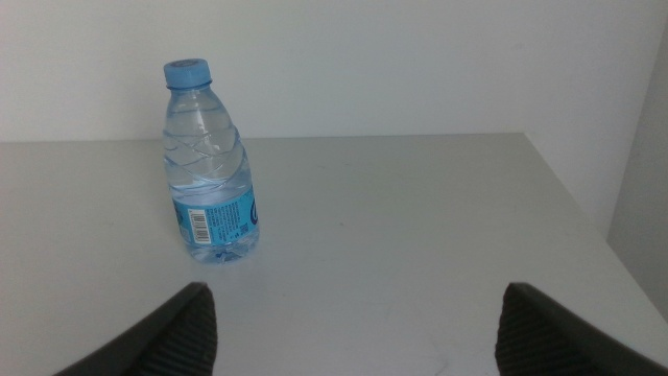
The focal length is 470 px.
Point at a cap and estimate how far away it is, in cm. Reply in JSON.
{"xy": [186, 72], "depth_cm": 33.4}
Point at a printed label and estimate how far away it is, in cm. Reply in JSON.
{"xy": [214, 225], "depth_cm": 38.5}
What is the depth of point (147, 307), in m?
0.36
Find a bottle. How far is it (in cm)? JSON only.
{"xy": [207, 167], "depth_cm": 36.4}
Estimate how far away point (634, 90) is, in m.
0.59
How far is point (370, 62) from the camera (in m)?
0.58
